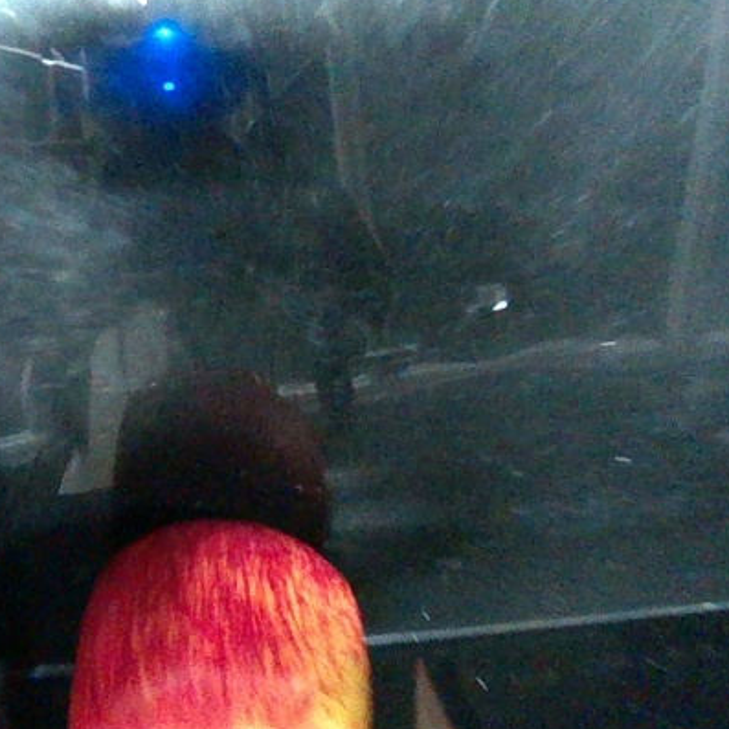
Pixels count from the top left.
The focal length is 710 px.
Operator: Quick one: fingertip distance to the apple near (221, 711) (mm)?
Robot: 29 mm
